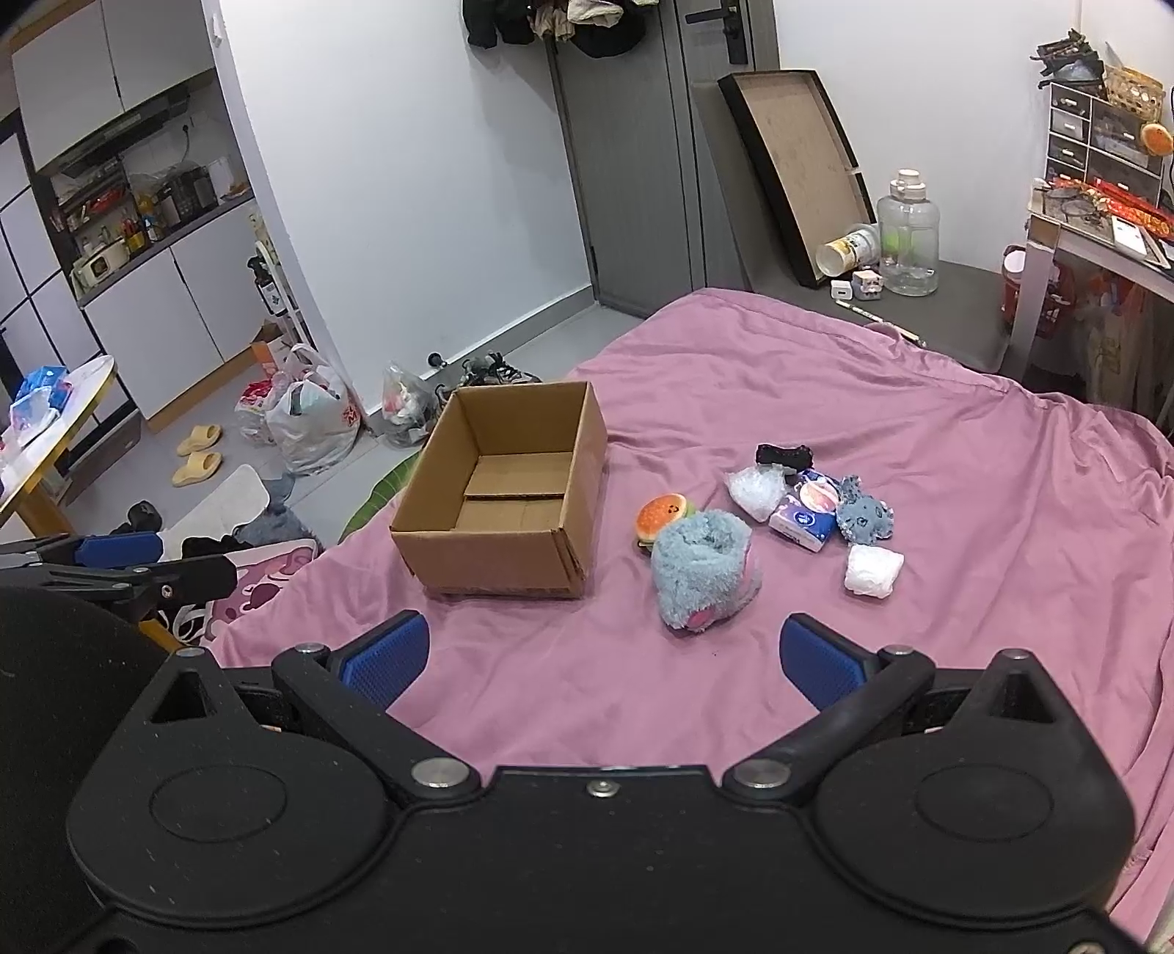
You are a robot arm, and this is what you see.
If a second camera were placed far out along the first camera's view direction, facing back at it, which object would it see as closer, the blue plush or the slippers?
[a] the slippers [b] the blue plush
[a]
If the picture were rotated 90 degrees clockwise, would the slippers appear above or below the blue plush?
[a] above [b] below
[a]
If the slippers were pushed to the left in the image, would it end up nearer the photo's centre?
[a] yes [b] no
[b]
